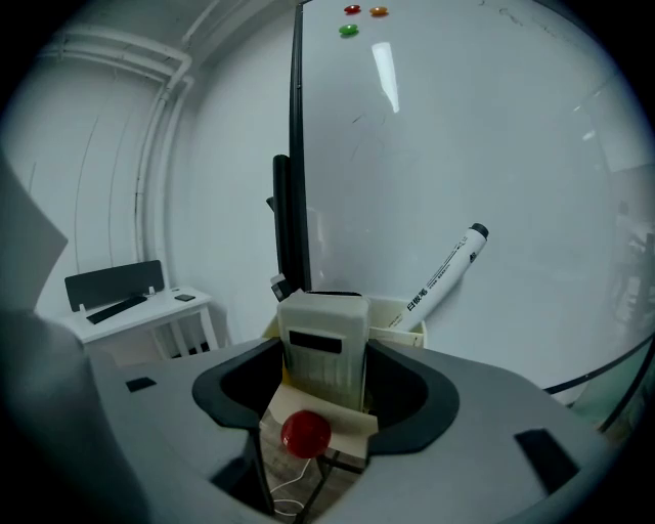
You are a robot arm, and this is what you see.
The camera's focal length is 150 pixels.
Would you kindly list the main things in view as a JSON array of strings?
["whiteboard", "marker", "round magnets", "cream holder", "pale boxy object", "red ball-like object", "white table", "dark panel on the table", "white pipes", "white cable", "gripper"]
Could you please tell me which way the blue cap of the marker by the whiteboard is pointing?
The cap is black, and it points up and to the right.
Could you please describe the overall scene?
A wide-angle view looks past a grey and black gripper towards a large whiteboard in a white-walled room. In front of the board are a marker in a cream holder and a pale boxy object, with a round red item lower down. A white table with a dark panel stands to the left, near pipes running along the wall.
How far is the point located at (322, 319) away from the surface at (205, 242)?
About 124.0cm.
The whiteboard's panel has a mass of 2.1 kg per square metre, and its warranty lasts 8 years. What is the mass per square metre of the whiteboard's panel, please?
2.1 kg per square metre
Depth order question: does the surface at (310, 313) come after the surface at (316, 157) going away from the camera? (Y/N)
N.
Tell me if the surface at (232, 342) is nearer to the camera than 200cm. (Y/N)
Y.
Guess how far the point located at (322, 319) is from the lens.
About 7.6cm.
